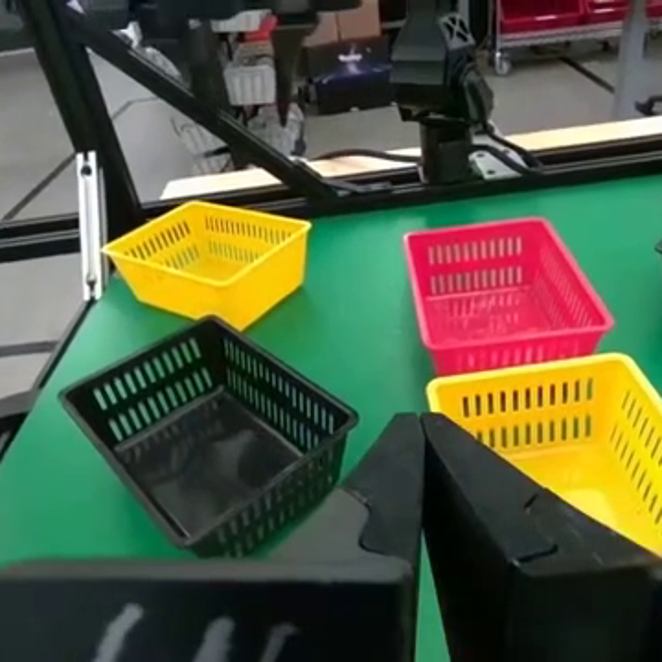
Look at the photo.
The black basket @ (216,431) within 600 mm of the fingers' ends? yes
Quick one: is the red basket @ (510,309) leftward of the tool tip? no
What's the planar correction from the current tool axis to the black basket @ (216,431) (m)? To line the gripper up with the black basket @ (216,431) in its own frame, it should move 0.104 m to the left and 0.138 m down.
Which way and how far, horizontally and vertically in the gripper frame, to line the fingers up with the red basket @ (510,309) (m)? The sideways and vertical offset from the gripper's axis to the red basket @ (510,309) is 0.101 m to the right and 0.086 m down.
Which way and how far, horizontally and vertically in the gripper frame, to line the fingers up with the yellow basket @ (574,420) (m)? Move the gripper 0.108 m to the right and 0.106 m down.
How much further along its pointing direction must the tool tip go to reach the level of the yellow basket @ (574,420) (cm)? 19.9 cm or so.
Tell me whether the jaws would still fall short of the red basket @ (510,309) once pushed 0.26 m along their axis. yes
